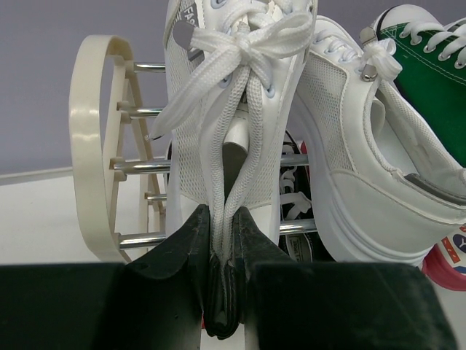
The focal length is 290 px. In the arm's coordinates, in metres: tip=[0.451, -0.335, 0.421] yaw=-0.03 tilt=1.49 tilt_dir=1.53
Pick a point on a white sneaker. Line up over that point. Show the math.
White sneaker: pixel (191, 164)
Where the gripper would land: (223, 210)
Offset right in the image: about -0.018 m
Offset up in the image: about 0.013 m
Image right, in the arm's axes = (cos(yaw), sin(yaw)) = (cos(-0.03), sin(-0.03)) = (1.000, -0.030)
Image up, in the arm's axes = (-sin(yaw), cos(yaw)) = (0.030, 1.000)
Move = offset right * image right + offset up * image up = -0.018 * (1.000, -0.030) + 0.013 * (0.030, 1.000) = (-0.018, 0.014) m
New position = tip + move = (0.451, -0.335) + (-0.018, 0.014) = (0.433, -0.321) m
Distance to move = sqrt((-0.018)^2 + 0.014^2) = 0.023 m
Lined up before moving (within 0.02 m)? 0.023 >= 0.02, so no
